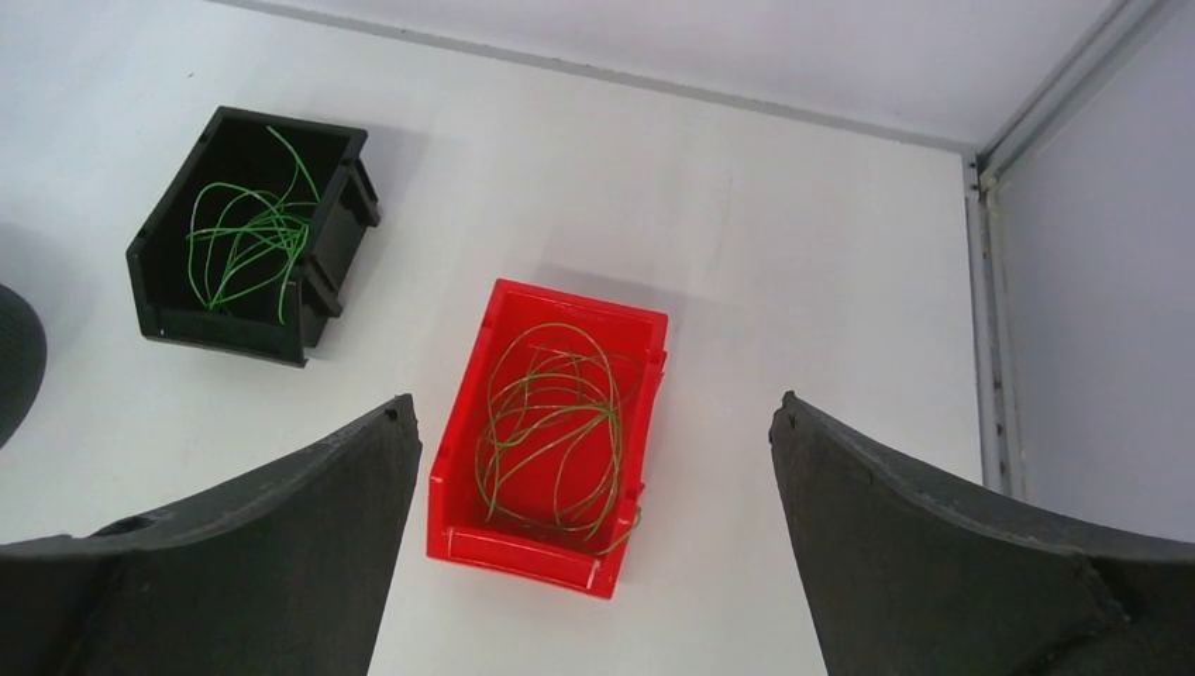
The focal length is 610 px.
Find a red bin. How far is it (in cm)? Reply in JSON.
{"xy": [529, 556], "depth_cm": 36.5}
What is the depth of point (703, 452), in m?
0.441
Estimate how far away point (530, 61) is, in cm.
61.9
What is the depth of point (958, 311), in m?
0.506
